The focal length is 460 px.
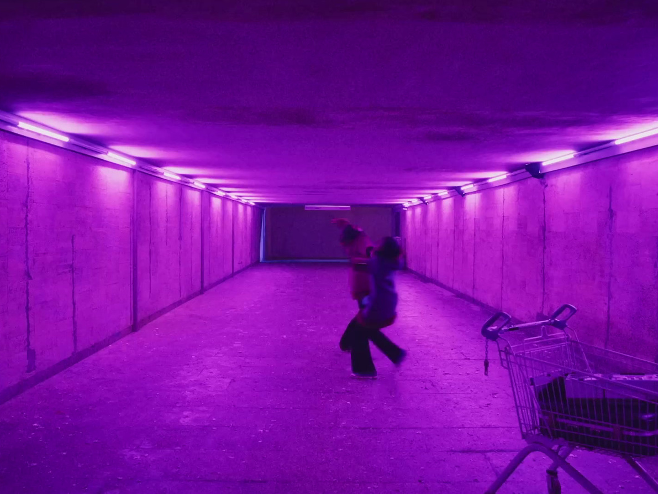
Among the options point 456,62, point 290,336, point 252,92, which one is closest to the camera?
point 456,62

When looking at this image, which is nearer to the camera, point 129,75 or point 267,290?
point 129,75

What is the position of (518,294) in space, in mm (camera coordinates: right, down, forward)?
(3780, 936, 9133)

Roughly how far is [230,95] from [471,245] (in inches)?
363

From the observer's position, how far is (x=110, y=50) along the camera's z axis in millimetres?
3078

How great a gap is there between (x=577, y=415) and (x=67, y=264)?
19.8ft

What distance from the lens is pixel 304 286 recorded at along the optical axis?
1462cm

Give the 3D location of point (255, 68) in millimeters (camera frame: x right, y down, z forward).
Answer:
(-550, -1335, 3454)

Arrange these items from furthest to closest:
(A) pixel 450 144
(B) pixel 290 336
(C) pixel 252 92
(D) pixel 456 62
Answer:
(B) pixel 290 336 > (A) pixel 450 144 > (C) pixel 252 92 > (D) pixel 456 62

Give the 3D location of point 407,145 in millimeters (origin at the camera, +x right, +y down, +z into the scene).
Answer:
(1119, -1440, 6538)

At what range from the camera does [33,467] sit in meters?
3.48

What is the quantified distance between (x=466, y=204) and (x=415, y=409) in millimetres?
8974

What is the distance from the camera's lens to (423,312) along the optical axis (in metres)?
10.2

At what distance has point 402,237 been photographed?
2352cm

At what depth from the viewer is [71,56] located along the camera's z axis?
3.20 metres

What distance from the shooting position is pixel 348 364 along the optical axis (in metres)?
6.14

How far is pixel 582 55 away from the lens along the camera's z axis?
3117 millimetres

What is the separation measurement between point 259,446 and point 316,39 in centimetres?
312

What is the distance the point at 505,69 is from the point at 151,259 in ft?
25.0

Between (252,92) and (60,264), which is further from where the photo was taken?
(60,264)

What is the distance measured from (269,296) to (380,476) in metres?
9.42

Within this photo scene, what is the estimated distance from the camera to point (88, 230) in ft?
21.8

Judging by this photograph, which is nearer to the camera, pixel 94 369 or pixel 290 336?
pixel 94 369
